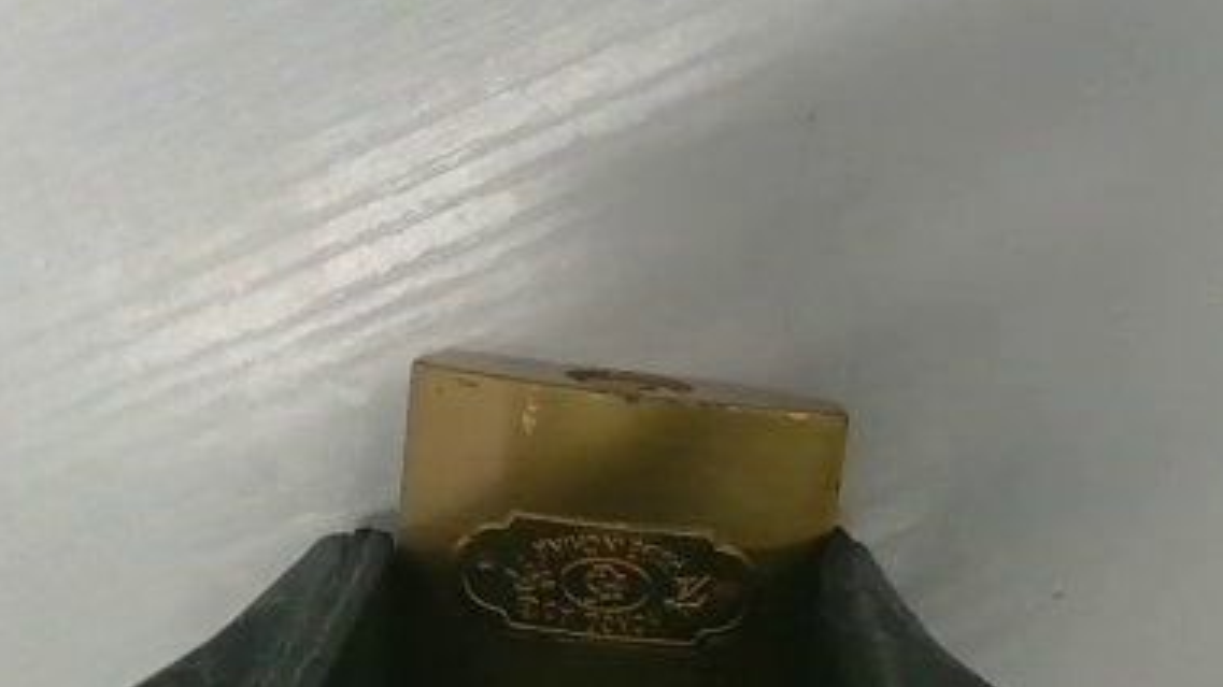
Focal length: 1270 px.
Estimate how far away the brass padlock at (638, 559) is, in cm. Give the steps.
Physical size: about 4.5 cm
Edges: (406, 530), (812, 581)
Size in pixels = sqrt((812 - 406)^2 + (581 - 530)^2) = 409 px
Depth = focal length * physical size / size in pixels = 1270 * 4.5 / 409 = 14.0 cm
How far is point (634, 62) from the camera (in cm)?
14.4
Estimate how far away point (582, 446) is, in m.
0.134
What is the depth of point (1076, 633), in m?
0.155
